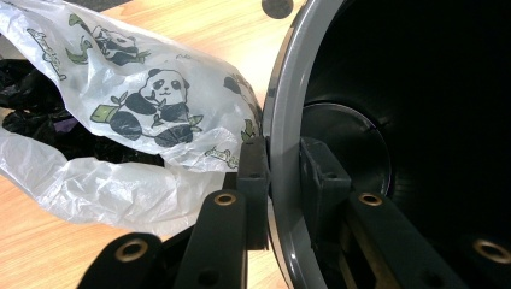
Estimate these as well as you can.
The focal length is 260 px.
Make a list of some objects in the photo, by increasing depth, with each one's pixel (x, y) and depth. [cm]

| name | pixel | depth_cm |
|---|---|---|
| white panda plastic bag | [147, 92] | 20.4 |
| black plastic bag | [39, 113] | 24.9 |

